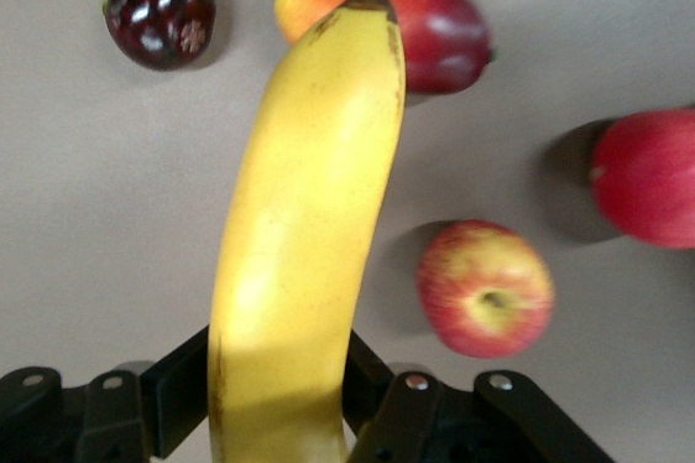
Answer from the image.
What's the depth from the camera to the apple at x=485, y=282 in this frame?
25.3cm

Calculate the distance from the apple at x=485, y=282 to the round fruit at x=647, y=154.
10.4cm

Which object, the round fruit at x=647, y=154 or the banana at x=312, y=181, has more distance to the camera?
the round fruit

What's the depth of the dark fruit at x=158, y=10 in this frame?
25.6cm

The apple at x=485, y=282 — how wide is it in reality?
7.2cm

